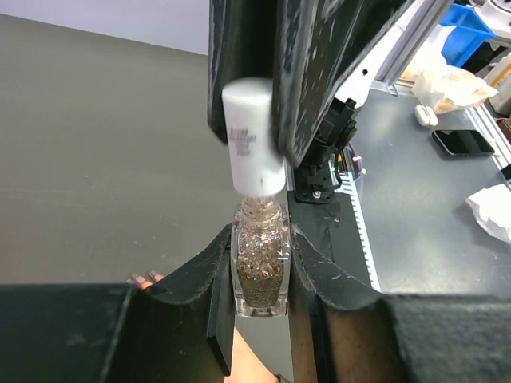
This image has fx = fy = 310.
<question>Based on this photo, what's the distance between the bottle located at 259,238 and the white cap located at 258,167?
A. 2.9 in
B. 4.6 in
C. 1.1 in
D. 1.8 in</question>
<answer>C</answer>
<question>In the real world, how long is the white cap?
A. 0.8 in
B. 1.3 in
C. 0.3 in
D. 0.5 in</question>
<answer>B</answer>
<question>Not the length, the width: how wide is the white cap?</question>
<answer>0.5 in</answer>
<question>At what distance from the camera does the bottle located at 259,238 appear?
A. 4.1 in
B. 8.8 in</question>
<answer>A</answer>
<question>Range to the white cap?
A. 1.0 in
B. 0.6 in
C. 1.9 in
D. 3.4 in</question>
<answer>D</answer>
